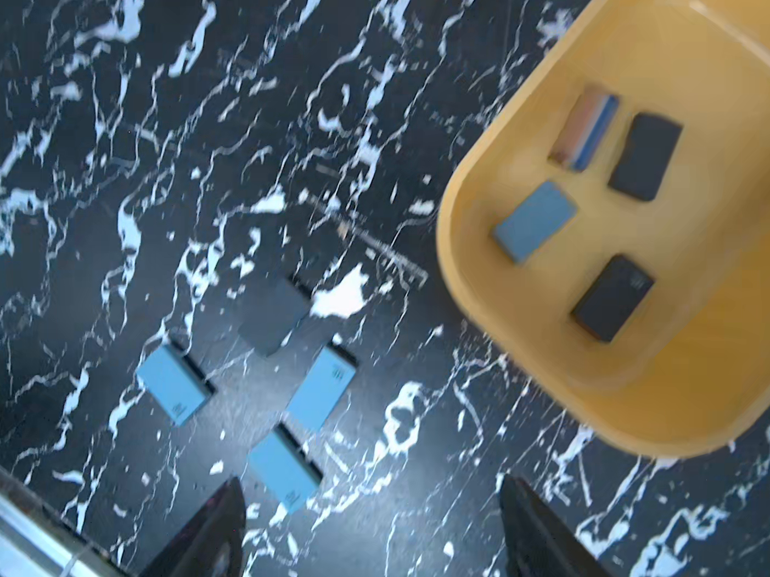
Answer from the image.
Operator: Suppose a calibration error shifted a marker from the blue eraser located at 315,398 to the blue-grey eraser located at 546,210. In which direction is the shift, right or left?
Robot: right
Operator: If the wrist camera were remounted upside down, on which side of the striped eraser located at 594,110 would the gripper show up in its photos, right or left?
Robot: right
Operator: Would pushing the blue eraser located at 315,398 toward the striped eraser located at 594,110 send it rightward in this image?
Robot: yes
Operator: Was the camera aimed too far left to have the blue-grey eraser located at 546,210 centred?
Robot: yes
